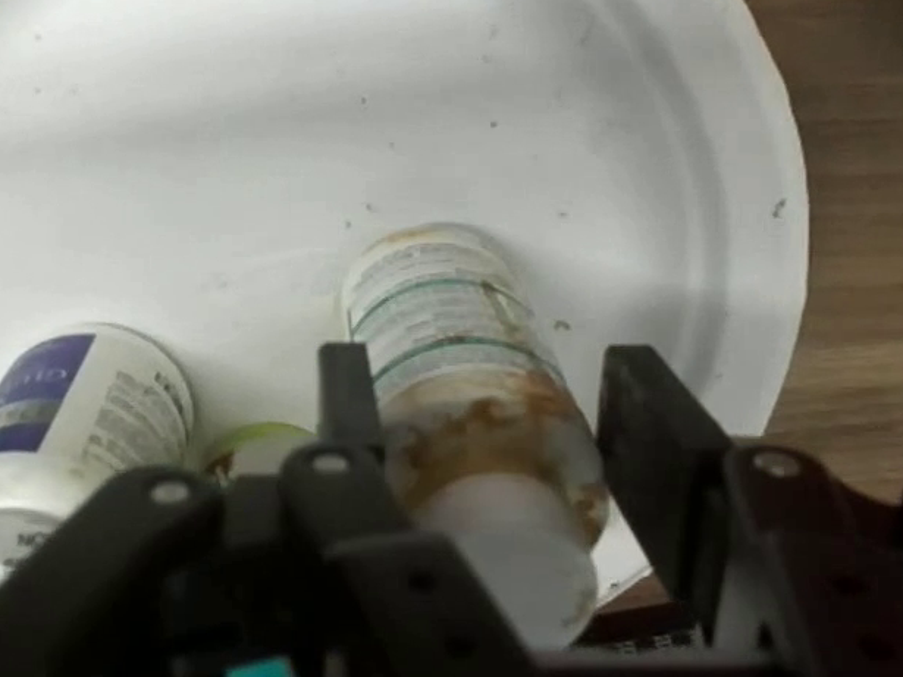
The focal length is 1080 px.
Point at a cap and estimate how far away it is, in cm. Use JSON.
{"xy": [502, 514], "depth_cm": 14.5}
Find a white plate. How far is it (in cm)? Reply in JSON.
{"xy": [262, 5], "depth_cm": 22.0}
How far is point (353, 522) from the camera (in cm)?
11.4
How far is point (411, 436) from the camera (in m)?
0.160
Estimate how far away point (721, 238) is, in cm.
21.6
